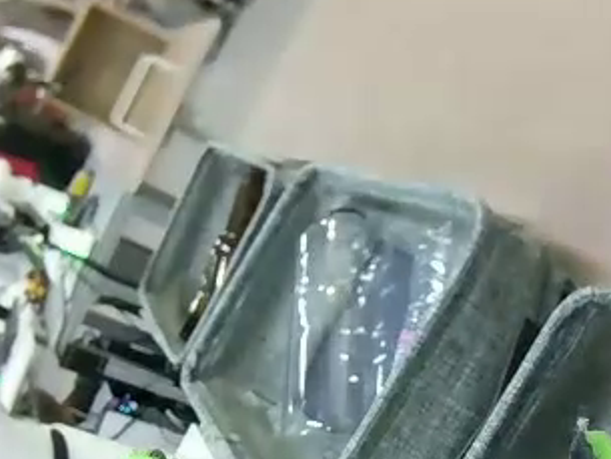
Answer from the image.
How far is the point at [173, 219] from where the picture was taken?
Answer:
0.920 m
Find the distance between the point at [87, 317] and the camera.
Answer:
2.372 m
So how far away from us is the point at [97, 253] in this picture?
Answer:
2.176 m
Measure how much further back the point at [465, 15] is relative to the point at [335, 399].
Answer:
0.116 m
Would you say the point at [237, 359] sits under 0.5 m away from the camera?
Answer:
no
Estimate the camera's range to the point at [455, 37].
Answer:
0.686 m
